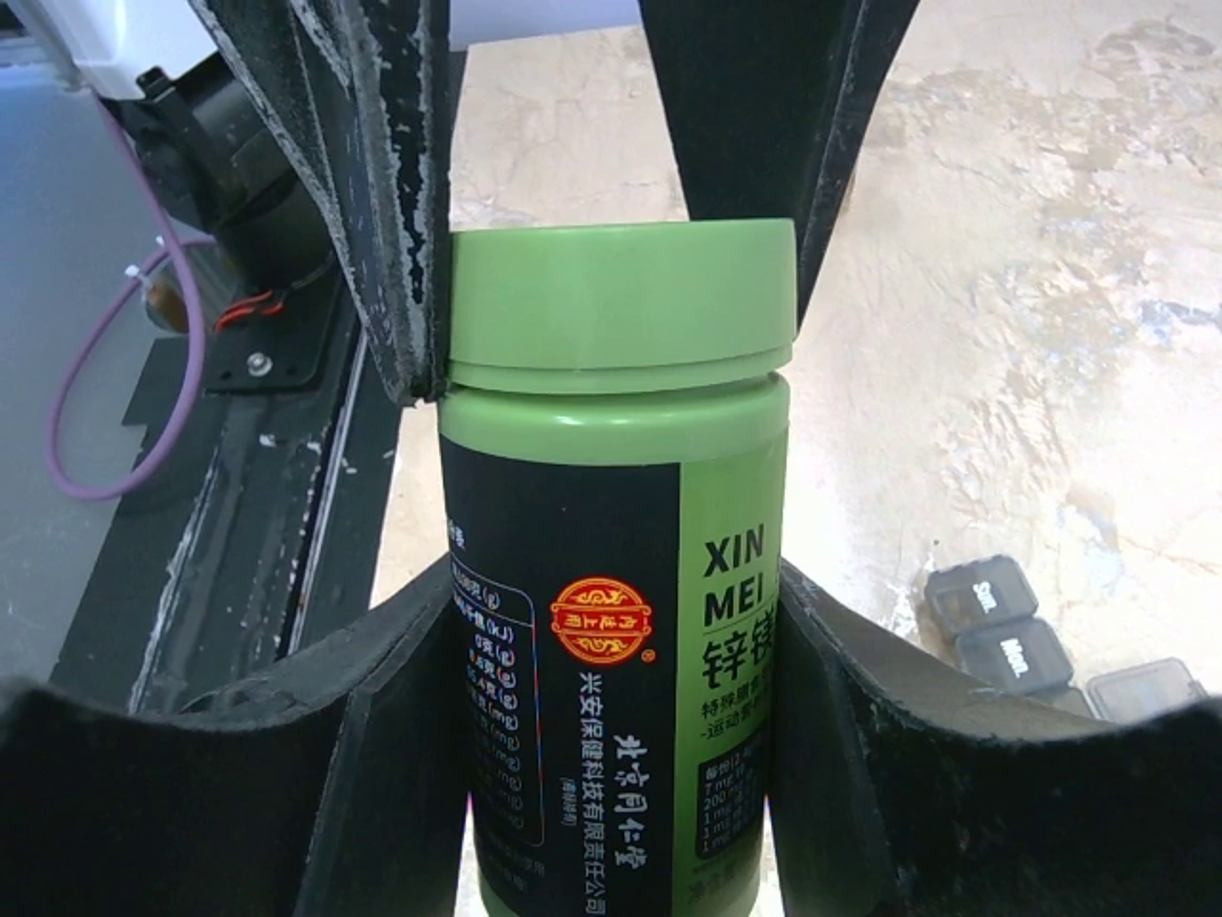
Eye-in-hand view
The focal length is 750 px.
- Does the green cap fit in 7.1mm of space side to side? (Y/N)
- N
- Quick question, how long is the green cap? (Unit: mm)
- 41mm
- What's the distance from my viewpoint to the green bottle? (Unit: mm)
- 84mm
